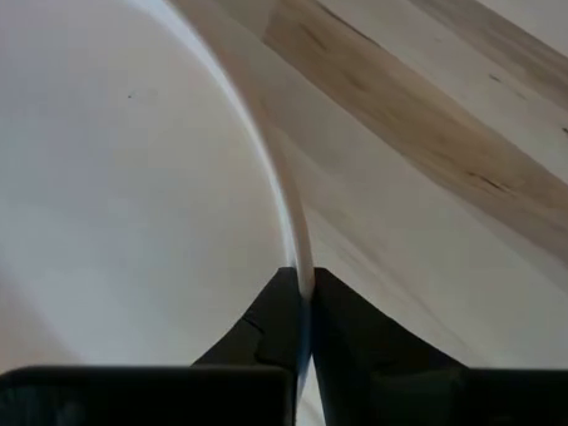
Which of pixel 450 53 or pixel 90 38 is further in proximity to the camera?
pixel 450 53

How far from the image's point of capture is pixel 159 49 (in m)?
0.107

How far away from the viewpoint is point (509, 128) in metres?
0.216

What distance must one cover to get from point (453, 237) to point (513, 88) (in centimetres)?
8.9

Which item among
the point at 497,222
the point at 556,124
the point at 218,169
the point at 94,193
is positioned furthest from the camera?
the point at 497,222

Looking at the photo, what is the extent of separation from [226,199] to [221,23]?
24.6cm

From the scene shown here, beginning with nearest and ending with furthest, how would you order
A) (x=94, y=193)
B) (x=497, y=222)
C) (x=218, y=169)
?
(x=218, y=169) → (x=94, y=193) → (x=497, y=222)

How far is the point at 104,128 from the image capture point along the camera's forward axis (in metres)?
0.125

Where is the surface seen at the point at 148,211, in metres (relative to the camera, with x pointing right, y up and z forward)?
(-0.044, 0.001, 0.129)

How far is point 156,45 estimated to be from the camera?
0.353ft

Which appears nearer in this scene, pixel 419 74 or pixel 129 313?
pixel 129 313

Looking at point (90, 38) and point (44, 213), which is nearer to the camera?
point (90, 38)

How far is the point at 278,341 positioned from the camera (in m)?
0.066

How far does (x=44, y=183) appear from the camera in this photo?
0.471 ft

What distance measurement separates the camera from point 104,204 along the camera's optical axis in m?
0.136

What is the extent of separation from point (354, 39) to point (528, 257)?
0.534ft

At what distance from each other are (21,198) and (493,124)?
0.227m

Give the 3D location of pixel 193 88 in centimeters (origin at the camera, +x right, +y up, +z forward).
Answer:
(-2.4, 3.3, 10.7)

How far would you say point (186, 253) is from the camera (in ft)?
0.417

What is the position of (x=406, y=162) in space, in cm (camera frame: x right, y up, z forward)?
(7.6, 3.1, 25.4)

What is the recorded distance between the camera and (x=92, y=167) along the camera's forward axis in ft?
0.436

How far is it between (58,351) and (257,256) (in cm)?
10.5
